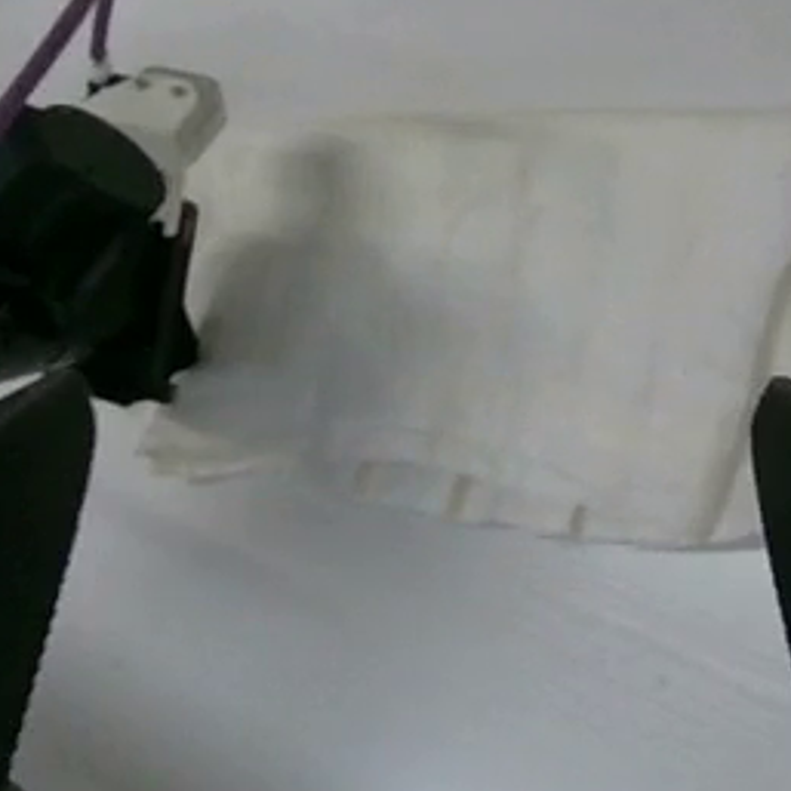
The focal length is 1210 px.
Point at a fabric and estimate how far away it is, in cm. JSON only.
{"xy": [518, 321], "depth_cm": 56.2}
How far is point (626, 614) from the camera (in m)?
0.506
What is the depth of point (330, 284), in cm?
62.9
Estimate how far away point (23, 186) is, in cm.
42.9
